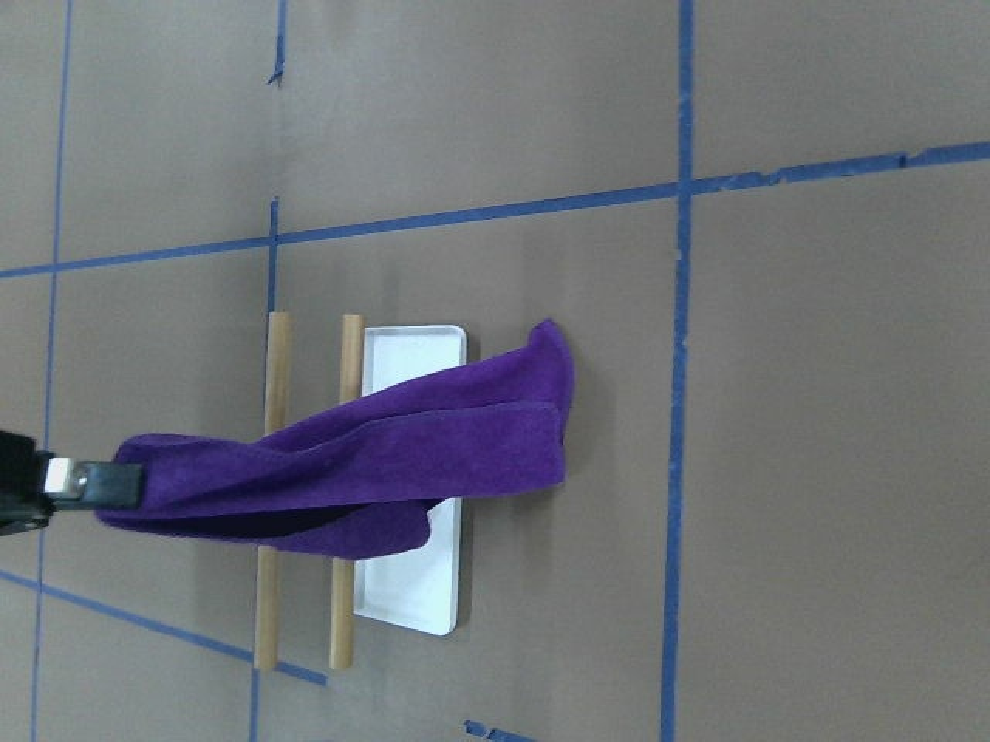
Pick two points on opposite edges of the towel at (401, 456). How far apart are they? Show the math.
Physical size ≈ 27.9 cm
Edges: (140, 530), (568, 409)
Size in pixels = √((568 - 140)² + (530 - 409)²) = 445 px
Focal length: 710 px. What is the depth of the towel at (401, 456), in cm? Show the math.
Depth = focal length · physical size / size in pixels = 710 · 27.9 / 445 = 44.5 cm
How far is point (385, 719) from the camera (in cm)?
59.8
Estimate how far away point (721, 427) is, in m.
0.460
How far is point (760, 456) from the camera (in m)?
0.446
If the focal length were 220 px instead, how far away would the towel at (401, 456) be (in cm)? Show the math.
Depth = focal length · physical size / size in pixels = 220 · 27.9 / 445 = 13.8 cm
